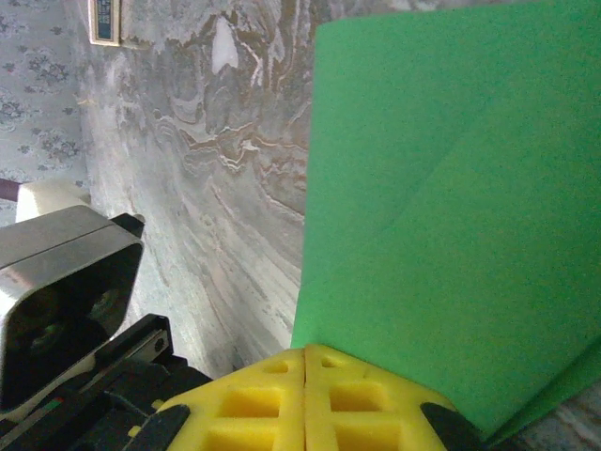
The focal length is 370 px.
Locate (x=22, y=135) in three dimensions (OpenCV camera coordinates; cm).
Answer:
(-41.9, -13.5, 54.4)

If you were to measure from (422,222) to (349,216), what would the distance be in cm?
1.7

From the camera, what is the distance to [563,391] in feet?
0.17

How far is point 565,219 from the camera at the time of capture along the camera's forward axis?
0.151 ft

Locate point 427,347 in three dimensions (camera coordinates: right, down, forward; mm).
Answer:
(23, 22, 66)

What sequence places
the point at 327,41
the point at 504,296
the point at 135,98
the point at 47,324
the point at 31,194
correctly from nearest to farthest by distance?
1. the point at 504,296
2. the point at 327,41
3. the point at 47,324
4. the point at 31,194
5. the point at 135,98

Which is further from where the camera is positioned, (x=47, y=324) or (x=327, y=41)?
(x=47, y=324)

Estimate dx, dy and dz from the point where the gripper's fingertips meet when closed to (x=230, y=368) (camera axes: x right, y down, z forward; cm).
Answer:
(-3.4, 3.0, 7.4)

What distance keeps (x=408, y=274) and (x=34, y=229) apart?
92mm

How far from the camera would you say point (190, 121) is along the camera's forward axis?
16.4 cm

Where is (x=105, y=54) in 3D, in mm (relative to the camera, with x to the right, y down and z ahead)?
(-167, -146, 309)

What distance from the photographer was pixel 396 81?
0.204ft

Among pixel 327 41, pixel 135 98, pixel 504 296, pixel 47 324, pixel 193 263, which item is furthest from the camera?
pixel 135 98

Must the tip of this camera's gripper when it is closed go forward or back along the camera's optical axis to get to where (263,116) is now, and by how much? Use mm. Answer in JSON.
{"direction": "forward", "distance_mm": 18}

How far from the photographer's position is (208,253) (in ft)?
0.56

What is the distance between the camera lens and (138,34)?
21.5cm

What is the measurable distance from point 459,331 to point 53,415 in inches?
4.97

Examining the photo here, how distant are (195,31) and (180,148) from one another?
0.06 metres

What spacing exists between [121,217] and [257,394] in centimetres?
8.1

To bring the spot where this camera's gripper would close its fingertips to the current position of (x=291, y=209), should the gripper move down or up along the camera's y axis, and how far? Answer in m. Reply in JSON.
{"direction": "up", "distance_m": 0.040}

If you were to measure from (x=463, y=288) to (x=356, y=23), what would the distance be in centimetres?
5.1

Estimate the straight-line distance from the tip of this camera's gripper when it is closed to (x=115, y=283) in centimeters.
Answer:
6.4

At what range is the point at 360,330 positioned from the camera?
79mm

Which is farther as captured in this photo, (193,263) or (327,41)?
(193,263)

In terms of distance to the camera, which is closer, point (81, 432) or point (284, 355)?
point (284, 355)

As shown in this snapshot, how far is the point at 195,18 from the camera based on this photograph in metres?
0.14

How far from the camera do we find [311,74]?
0.09 m
